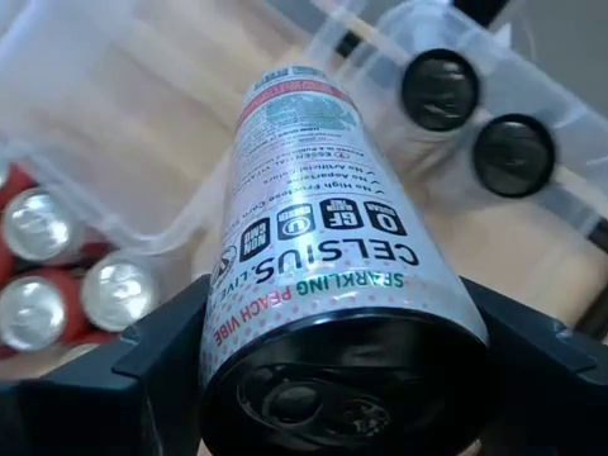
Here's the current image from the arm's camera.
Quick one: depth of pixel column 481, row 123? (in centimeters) The depth is 26.1 centimeters.
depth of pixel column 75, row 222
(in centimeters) Roughly 30.4 centimeters.
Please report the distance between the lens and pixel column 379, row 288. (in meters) I'd estimate 0.067 meters.
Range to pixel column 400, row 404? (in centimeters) About 7.4 centimeters from the camera.
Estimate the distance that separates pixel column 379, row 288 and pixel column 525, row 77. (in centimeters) Best guess: 26.1 centimeters.
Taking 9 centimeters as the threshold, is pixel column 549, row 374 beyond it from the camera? No
